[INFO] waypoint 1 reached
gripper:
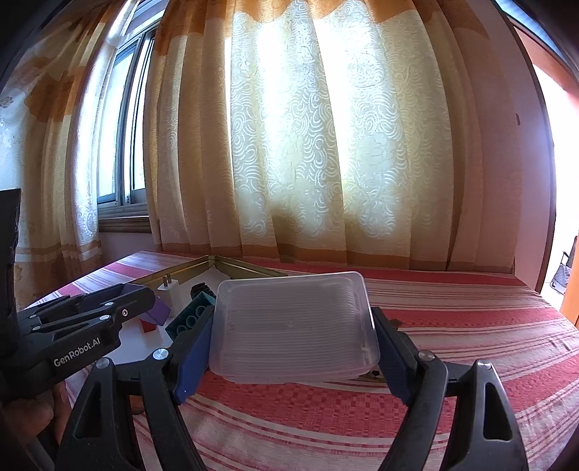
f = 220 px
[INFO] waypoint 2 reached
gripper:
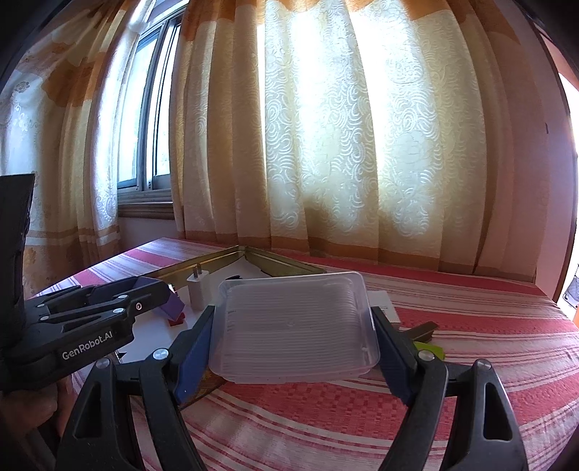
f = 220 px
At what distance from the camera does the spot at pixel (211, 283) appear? 354 millimetres
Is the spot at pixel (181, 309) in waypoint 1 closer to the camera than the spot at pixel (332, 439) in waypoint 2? no
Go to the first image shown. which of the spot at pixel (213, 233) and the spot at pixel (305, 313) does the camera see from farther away the spot at pixel (213, 233)
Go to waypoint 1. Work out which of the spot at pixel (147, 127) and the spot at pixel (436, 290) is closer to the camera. the spot at pixel (436, 290)
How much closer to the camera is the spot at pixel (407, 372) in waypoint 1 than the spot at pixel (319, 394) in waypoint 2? 111 millimetres
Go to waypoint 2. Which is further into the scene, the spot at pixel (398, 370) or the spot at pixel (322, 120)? the spot at pixel (322, 120)
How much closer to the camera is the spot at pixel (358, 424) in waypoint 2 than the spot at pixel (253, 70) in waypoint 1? 264 millimetres
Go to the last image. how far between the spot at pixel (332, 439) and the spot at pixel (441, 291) 349 millimetres
